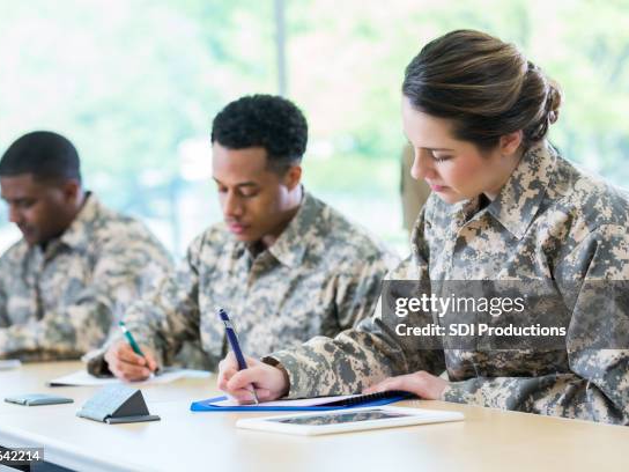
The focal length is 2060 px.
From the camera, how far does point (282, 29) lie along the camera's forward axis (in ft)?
35.7

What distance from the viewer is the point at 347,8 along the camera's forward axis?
10638 mm

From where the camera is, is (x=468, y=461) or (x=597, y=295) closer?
(x=468, y=461)

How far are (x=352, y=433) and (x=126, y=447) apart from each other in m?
0.37

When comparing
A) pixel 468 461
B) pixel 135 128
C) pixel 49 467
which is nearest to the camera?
pixel 468 461

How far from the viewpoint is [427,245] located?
4.60 metres

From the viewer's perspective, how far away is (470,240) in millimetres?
4275

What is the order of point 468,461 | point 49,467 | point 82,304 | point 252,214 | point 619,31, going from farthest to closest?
point 619,31 > point 82,304 > point 252,214 > point 49,467 > point 468,461

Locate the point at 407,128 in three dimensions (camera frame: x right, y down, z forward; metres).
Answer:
(0.19, -0.21, 4.10)

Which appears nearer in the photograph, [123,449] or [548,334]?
[123,449]

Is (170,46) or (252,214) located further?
(170,46)

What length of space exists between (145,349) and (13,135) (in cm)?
523

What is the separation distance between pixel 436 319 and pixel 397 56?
6.01 metres

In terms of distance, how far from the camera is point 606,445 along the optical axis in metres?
3.06

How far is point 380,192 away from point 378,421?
7.41m

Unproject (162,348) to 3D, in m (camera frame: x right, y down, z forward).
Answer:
(-0.44, 0.33, 5.97)

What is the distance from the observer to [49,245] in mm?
7281

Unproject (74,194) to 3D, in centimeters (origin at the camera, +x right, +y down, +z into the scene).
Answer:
(-85, -15, 729)

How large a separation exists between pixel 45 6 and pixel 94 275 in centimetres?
399

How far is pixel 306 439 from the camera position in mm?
3228

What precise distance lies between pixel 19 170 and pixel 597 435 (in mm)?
4158

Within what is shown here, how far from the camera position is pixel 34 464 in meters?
3.55

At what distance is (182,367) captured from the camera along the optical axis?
21.0 feet
